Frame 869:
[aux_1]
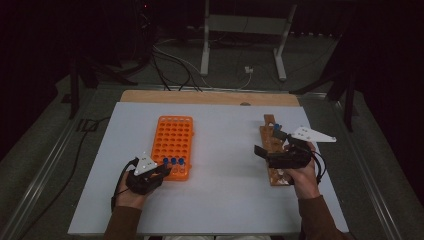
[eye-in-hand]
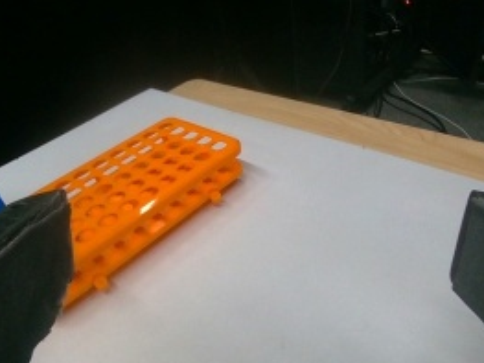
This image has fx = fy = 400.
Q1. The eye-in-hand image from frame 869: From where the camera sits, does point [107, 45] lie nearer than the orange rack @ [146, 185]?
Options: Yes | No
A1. No

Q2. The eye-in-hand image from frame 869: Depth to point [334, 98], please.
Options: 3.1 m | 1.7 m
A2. 1.7 m

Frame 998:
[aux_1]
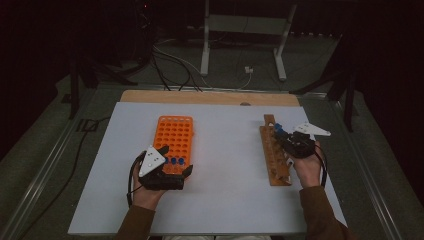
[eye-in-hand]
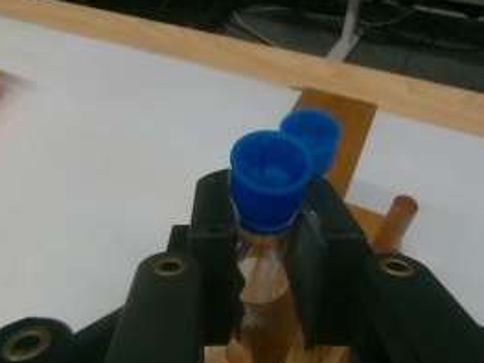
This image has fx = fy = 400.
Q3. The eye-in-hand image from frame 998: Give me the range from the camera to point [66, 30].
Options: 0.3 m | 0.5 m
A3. 0.5 m

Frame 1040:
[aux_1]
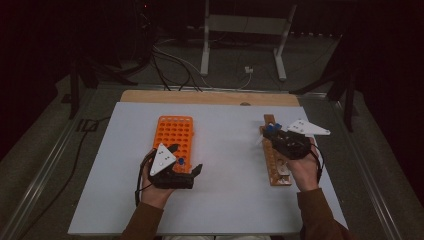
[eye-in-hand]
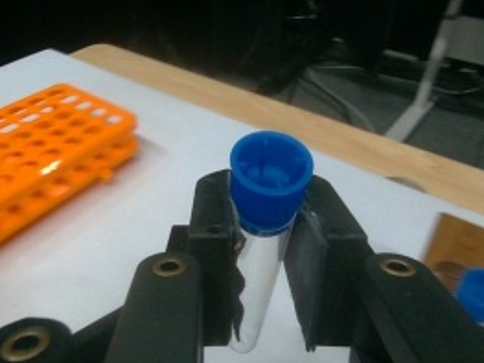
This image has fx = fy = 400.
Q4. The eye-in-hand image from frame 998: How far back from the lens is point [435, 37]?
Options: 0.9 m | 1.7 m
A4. 1.7 m

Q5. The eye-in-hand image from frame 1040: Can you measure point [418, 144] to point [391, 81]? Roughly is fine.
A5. 0.5 m

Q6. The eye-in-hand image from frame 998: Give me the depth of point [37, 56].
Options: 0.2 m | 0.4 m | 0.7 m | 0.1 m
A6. 0.4 m

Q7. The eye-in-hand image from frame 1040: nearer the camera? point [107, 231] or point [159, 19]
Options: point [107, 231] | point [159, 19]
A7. point [107, 231]

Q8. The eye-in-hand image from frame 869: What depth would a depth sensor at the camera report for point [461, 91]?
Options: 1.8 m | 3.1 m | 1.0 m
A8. 1.8 m

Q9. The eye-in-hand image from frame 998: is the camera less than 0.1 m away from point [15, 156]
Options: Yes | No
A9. No

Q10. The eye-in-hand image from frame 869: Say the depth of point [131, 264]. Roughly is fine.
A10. 0.4 m

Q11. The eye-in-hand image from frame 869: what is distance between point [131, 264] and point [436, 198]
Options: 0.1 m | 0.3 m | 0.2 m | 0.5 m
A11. 0.3 m

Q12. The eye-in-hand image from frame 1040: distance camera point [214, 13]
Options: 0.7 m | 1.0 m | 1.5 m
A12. 1.5 m

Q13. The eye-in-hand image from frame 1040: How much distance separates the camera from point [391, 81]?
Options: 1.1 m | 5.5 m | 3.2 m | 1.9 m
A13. 1.9 m

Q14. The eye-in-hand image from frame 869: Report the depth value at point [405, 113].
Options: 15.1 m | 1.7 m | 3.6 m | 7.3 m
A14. 1.7 m

